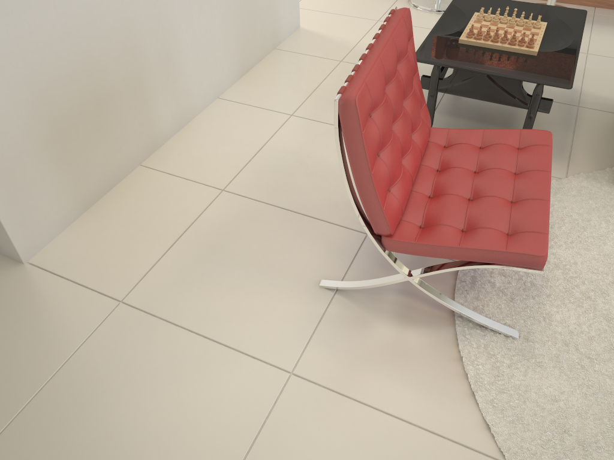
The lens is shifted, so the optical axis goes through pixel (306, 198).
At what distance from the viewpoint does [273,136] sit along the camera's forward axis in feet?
8.98

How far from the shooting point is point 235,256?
2104mm

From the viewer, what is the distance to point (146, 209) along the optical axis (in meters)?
2.33

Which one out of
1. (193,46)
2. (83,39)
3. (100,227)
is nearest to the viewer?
(83,39)

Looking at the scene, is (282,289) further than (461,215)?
Yes

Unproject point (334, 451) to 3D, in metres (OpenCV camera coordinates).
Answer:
(0.08, 0.72, 1.52)

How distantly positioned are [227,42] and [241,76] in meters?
0.29

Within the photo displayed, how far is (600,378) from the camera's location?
1.66 m

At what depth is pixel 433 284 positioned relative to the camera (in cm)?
197

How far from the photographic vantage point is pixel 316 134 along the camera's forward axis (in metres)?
2.75

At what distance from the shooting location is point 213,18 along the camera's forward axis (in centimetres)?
281

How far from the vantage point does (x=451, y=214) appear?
5.73ft

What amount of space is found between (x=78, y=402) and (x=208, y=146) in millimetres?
1389

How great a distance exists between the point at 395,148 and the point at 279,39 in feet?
6.90

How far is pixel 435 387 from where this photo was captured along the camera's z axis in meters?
1.66

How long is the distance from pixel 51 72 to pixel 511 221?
1710 mm

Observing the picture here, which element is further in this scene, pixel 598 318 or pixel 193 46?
pixel 193 46

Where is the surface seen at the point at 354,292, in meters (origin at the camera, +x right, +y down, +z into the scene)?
(0.17, 0.35, 1.95)

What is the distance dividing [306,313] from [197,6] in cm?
167

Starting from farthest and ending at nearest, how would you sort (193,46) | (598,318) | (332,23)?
(332,23) → (193,46) → (598,318)

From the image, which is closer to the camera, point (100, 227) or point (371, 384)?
point (371, 384)

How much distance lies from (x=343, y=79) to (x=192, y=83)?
2.99 feet

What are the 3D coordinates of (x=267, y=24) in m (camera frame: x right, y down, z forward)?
(-0.25, -1.10, 3.35)
